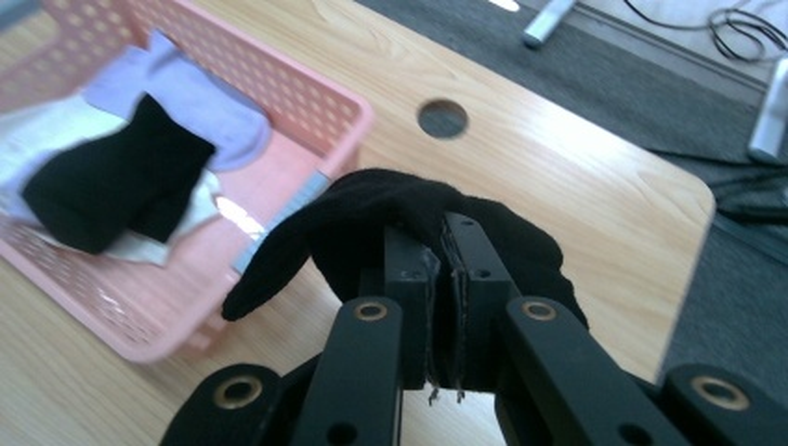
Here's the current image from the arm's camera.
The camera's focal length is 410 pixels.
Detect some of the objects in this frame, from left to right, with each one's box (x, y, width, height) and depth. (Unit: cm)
- pink plastic basket: [0, 0, 374, 362]; 29.3 cm
- purple sock: [82, 32, 189, 139]; 36.7 cm
- black cable: [623, 0, 165, 63]; 136.1 cm

